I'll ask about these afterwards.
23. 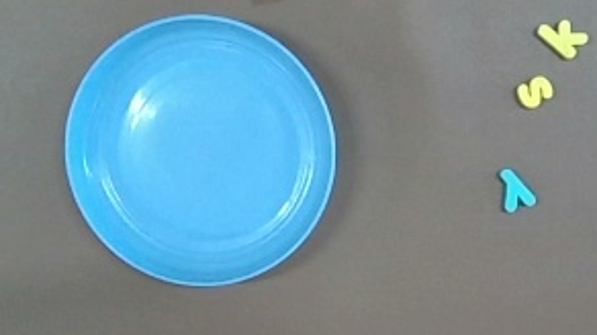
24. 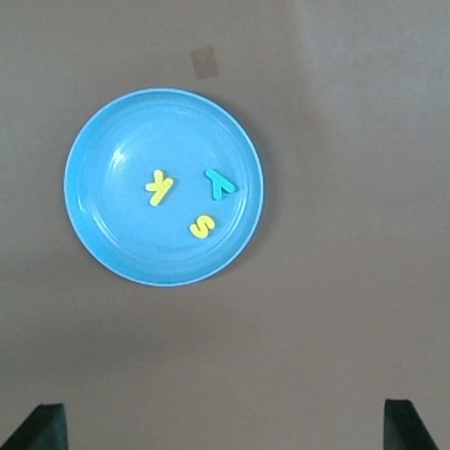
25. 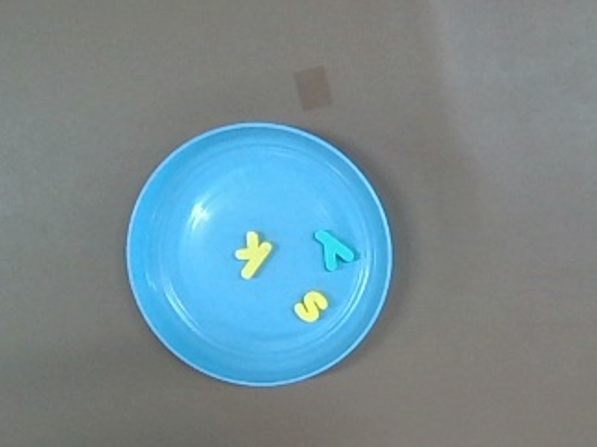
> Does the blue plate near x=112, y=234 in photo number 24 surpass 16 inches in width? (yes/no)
no
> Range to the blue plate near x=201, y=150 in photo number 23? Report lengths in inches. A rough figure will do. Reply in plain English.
I'd say 23 inches.
